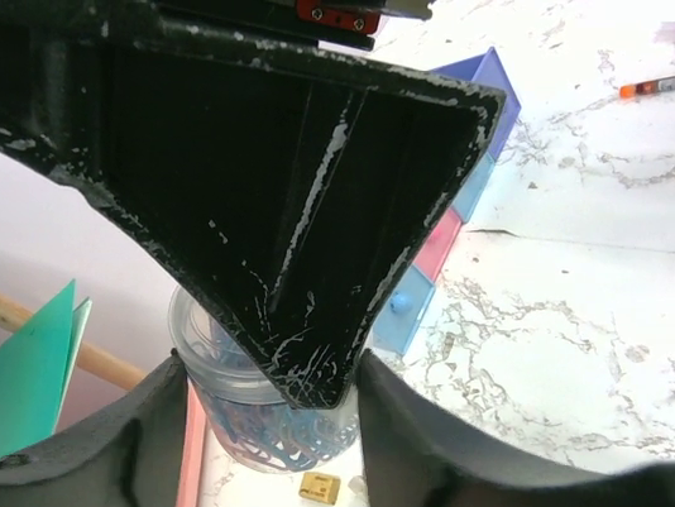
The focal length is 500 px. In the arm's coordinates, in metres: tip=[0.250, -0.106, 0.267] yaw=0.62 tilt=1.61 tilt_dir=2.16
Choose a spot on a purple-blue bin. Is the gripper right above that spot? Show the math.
Purple-blue bin: pixel (483, 68)
Where the gripper would land: (273, 367)
Offset right in the picture ≈ 0.099 m
Offset up in the picture ≈ 0.384 m
Picture right, in the arm's axes = (cos(yaw), sin(yaw)) = (cos(0.62), sin(0.62)) = (0.814, 0.581)
Picture up, in the arm's axes = (-sin(yaw), cos(yaw)) = (-0.581, 0.814)
Move = offset right · picture right + offset up · picture up = 0.099 · (0.814, 0.581) + 0.384 · (-0.581, 0.814) = (-0.143, 0.370) m
Target = tip + move = (0.250, -0.106) + (-0.143, 0.370) = (0.107, 0.264) m
Distance to move = √((-0.143)² + 0.370²) = 0.397 m
Lined up (within 0.02 m)? 0.397 ≥ 0.02, so no
